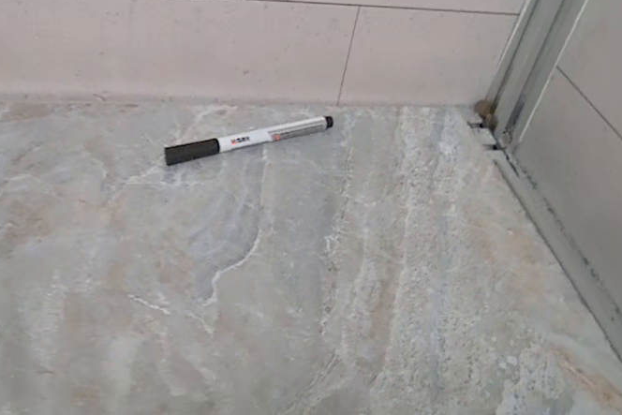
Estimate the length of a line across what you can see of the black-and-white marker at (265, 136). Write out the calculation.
Actual size ~ 13.2 cm
Endpoints: (164, 156), (333, 123)
Size in the image = sqrt((333 - 164)**2 + (156 - 123)**2) = 172 px
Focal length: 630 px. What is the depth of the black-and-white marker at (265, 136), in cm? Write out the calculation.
Distance = focal length * actual size / size in the image = 630 * 13.2 / 172 = 48.3 cm
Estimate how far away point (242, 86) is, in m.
0.523
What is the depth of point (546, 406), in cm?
32.9
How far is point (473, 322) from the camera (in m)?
0.363
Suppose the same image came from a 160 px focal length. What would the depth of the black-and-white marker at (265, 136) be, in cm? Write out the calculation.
Distance = focal length * actual size / size in the image = 160 * 13.2 / 172 = 12.3 cm
